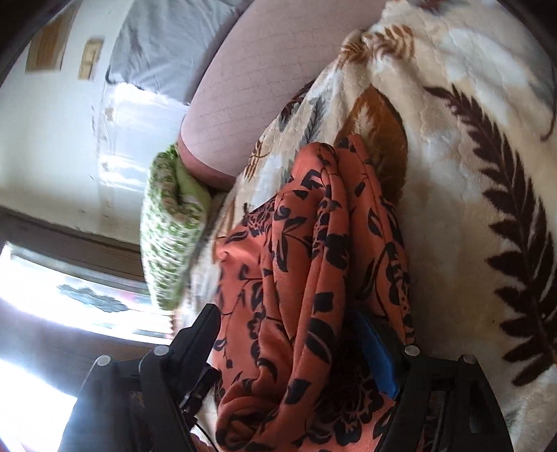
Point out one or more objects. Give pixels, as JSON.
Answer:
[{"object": "bright window", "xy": [48, 281]}, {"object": "garment", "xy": [307, 227]}]

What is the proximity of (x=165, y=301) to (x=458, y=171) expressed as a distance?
0.868m

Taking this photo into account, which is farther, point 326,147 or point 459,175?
point 326,147

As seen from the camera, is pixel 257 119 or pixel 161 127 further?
pixel 161 127

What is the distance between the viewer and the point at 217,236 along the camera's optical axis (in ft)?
1.713

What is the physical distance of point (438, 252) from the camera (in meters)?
0.112

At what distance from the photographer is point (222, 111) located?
434 millimetres

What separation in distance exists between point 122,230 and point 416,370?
153.8 cm

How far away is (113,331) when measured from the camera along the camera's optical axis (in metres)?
0.837

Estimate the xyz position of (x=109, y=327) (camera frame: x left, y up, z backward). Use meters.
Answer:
(0.948, -0.529, -0.834)

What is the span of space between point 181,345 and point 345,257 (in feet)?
0.294

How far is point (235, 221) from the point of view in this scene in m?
0.439

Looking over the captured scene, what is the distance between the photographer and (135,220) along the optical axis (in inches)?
43.86

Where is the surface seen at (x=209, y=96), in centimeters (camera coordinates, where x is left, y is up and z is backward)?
(16.3, 30.8, -42.9)

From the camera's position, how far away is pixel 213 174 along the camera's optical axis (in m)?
0.563

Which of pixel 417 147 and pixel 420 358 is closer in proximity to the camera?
pixel 420 358

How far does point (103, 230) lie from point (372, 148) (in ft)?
4.954

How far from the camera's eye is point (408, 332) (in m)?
0.083
